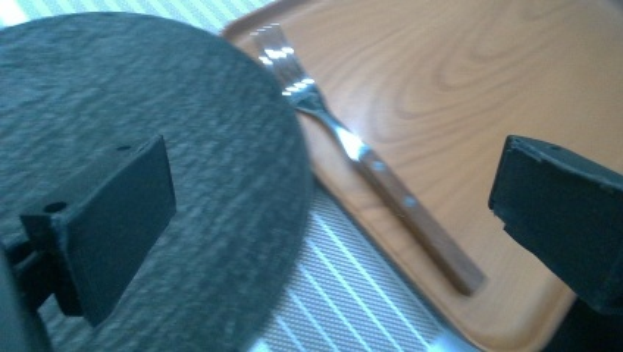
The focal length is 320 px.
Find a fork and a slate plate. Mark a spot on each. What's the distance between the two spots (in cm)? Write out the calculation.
Fork: pixel (279, 60), depth ≈ 21.9 cm
Slate plate: pixel (113, 77), depth ≈ 18.2 cm
Offset across the image ≈ 9.4 cm
Depth offset = 21.9 − 18.2 = 3.7 cm
Distance = √(offset across the image² + depth offset²) = √(9.4² + 3.7²) = 10.1 cm
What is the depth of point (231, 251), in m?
0.150
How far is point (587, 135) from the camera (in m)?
0.242
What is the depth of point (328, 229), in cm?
18.2
